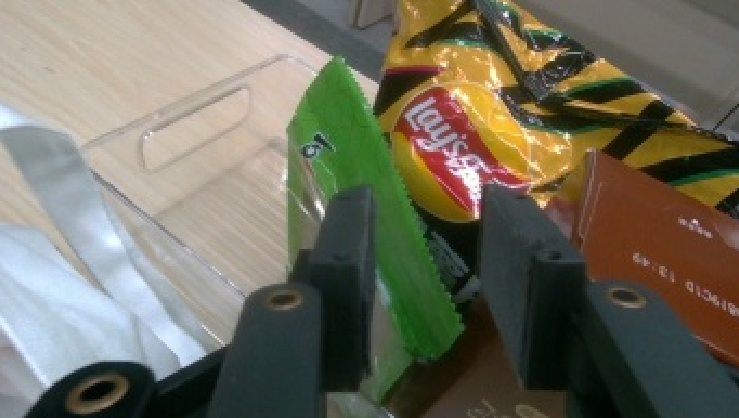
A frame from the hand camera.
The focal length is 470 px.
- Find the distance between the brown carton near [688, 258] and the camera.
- 10.3 centimetres
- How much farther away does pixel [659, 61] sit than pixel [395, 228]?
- 109.5 centimetres
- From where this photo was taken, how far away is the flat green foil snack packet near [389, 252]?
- 14.2 centimetres
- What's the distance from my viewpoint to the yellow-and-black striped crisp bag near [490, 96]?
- 17.7 centimetres
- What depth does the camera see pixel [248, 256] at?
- 30.2 centimetres
